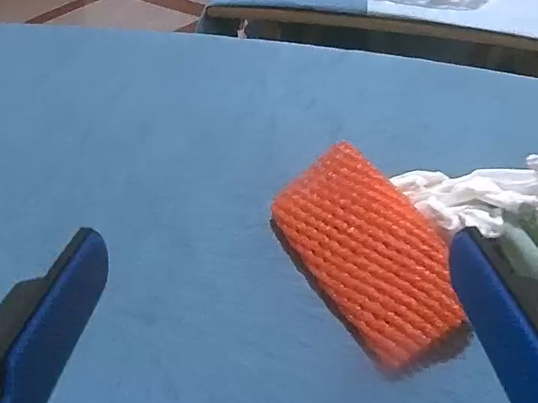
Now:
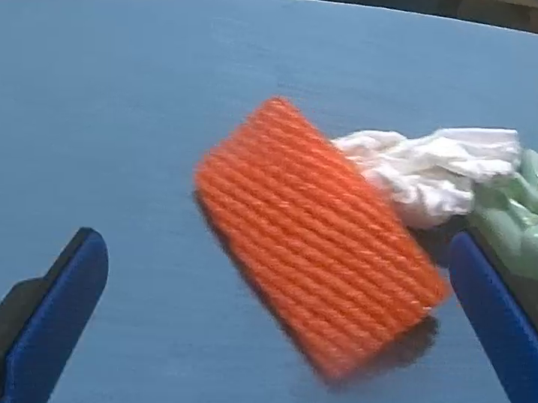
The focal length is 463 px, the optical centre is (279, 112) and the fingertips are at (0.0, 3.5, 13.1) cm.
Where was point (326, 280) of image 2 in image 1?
[386, 290]
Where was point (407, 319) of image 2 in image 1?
[450, 320]
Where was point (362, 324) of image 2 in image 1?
[415, 324]
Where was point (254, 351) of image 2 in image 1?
[327, 347]
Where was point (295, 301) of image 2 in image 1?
[360, 307]
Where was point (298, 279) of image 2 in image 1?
[363, 289]
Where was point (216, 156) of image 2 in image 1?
[291, 190]
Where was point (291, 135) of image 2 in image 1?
[356, 174]
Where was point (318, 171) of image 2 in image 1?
[379, 203]
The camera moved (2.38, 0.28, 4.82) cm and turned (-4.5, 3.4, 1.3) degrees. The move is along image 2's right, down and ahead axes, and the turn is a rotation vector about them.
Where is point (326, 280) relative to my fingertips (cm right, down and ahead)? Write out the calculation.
Match in image 1: (386, 290)
Lens distortion: too large to triangulate
Estimated depth ≈ 18.1 cm
Right of the camera ≈ 1.9 cm
Down from the camera ≈ 6.9 cm
Offset = (right, down, depth) - fingertips = (1.9, 6.9, 18.1) - (0.0, 3.5, 13.1) = (1.9, 3.4, 5.0) cm
Between the fingers? no
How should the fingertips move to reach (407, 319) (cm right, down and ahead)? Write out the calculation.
Match in image 1: (450, 320)
Lens distortion: too large to triangulate
Estimated depth ≈ 16.7 cm
Right of the camera ≈ 5.1 cm
Down from the camera ≈ 8.3 cm
Offset = (right, down, depth) - fingertips = (5.1, 8.3, 16.7) - (0.0, 3.5, 13.1) = (5.1, 4.8, 3.6) cm
Between the fingers? no
